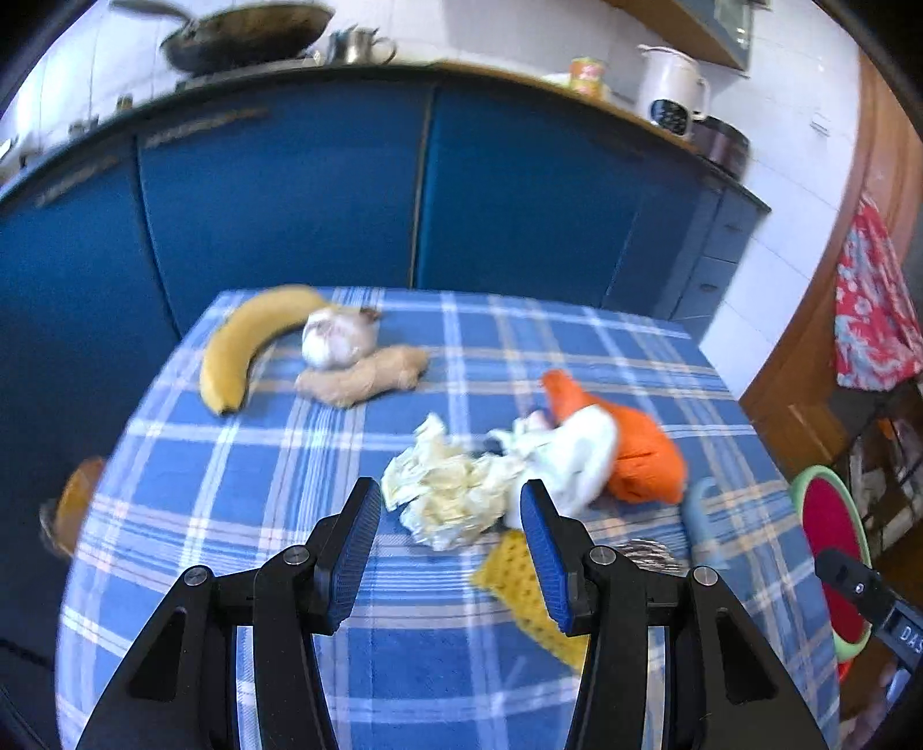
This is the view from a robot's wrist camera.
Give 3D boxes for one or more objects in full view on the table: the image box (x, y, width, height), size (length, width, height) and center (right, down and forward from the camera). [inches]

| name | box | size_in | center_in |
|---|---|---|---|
| crumpled white paper | [381, 413, 143, 138] | [2.2, 2.1, 1.7] | [-0.4, 2.3, 6.4] |
| ginger root | [295, 345, 134, 63] | [3.5, 1.0, 0.9] | [-2.5, 0.2, 9.0] |

